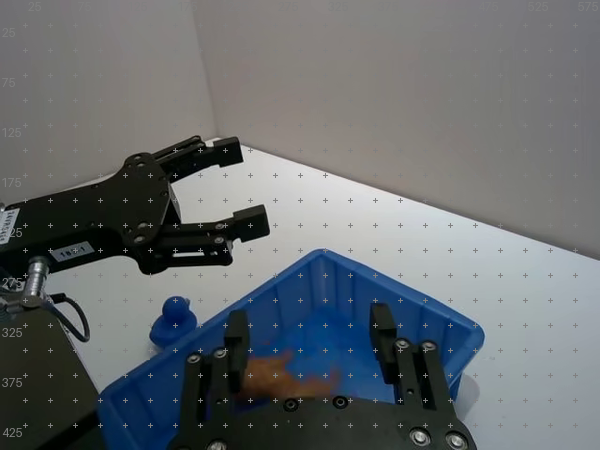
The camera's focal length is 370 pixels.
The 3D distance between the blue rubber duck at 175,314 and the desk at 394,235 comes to 30.9 cm.
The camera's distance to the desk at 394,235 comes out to 52.2 cm.
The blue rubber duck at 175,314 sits 37.6 cm from the camera.
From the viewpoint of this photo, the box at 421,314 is 31.5 cm away.
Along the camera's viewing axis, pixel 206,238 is 20.2 cm out.
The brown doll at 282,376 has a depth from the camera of 31.5 cm.
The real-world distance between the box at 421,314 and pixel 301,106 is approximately 50.2 cm.
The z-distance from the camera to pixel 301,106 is 70.3 cm.
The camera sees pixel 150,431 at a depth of 29.4 cm.
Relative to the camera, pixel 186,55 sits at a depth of 82.9 cm.
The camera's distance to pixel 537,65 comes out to 40.8 cm.
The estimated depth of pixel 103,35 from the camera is 71.6 cm.
